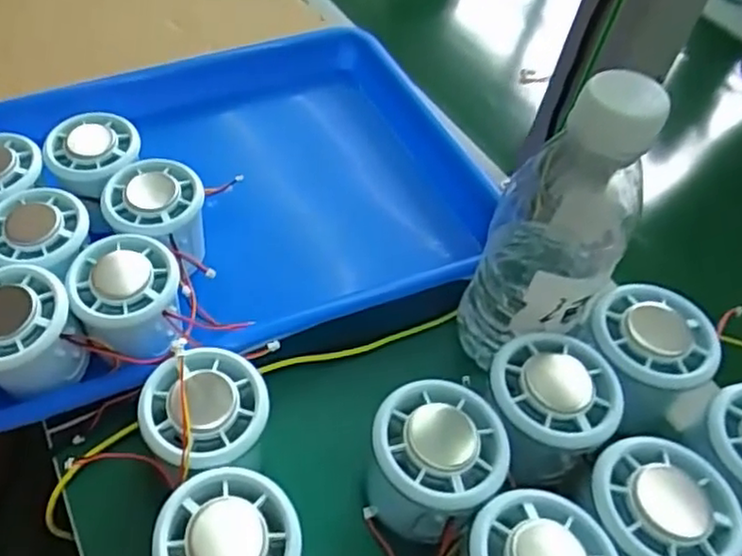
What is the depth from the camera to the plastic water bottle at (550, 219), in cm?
33.0
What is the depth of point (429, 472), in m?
0.287
